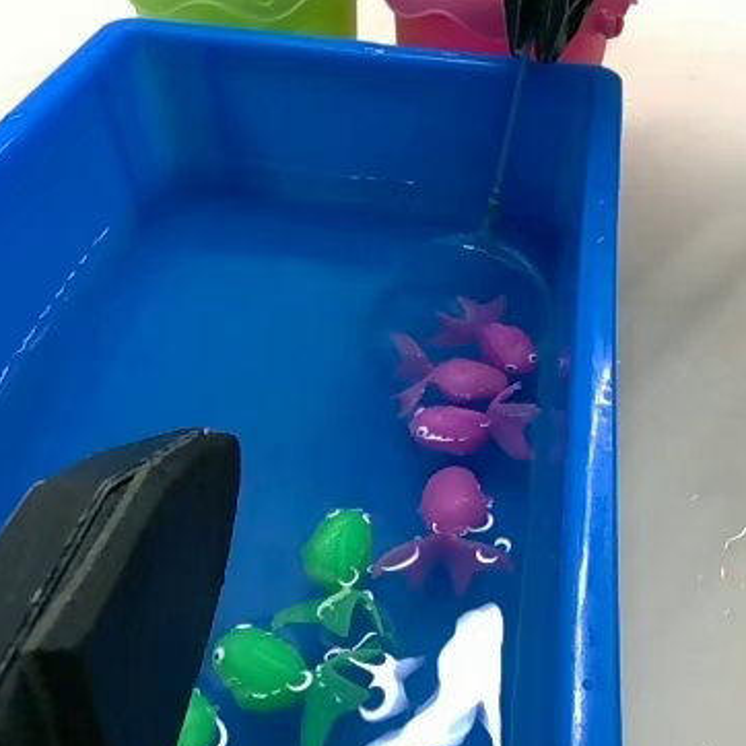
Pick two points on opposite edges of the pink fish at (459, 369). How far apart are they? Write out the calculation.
True size ≈ 3.1 cm
Edges: (401, 374), (495, 367)
Size in pixels = √((495 - 401)² + (374 - 367)²) = 94 px
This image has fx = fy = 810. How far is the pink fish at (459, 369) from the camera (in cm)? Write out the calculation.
Distance from the camera = focal length × true size / size in pixels = 810 × 3.1 / 94 = 26.7 cm
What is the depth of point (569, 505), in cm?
16.4
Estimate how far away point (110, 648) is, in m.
0.06
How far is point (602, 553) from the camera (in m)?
0.15
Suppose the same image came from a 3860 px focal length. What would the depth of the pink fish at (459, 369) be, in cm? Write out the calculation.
Distance from the camera = focal length × true size / size in pixels = 3860 × 3.1 / 94 = 127.3 cm
